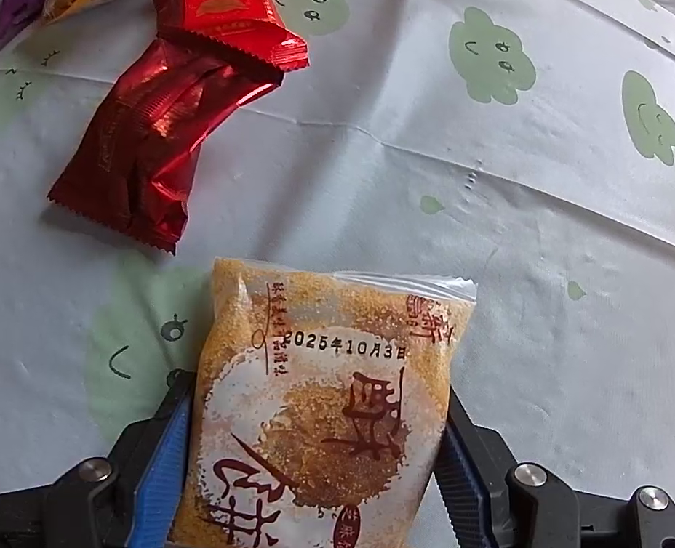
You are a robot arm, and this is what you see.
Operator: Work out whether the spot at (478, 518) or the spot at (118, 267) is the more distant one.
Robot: the spot at (118, 267)
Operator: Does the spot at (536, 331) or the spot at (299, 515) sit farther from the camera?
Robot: the spot at (536, 331)
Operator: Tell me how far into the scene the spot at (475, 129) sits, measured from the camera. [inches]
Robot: roughly 6.4 in
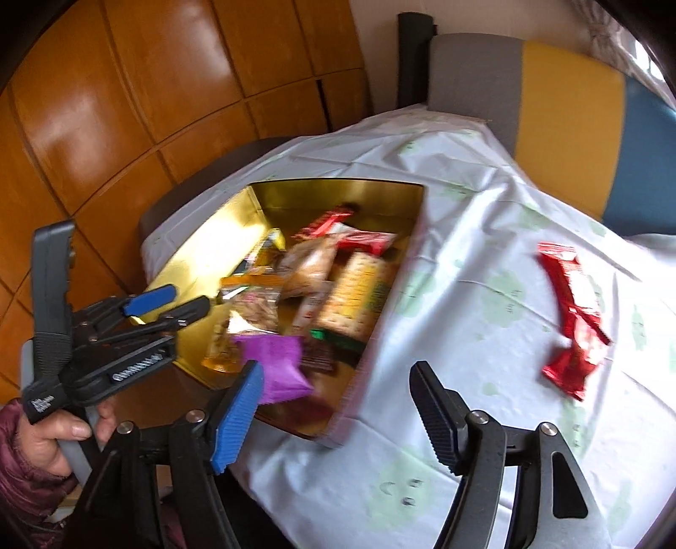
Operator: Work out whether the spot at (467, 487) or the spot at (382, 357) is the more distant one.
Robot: the spot at (382, 357)
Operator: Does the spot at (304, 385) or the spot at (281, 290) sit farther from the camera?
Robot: the spot at (281, 290)
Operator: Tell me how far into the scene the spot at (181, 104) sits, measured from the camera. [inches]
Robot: roughly 23.0 in
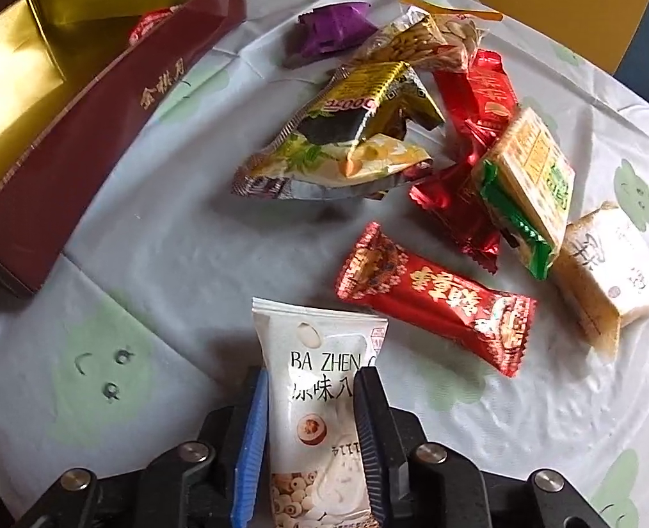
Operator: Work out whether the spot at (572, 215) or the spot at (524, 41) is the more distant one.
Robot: the spot at (524, 41)
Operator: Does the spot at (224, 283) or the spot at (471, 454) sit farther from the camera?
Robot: the spot at (224, 283)
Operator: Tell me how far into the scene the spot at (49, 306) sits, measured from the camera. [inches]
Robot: roughly 5.7 in
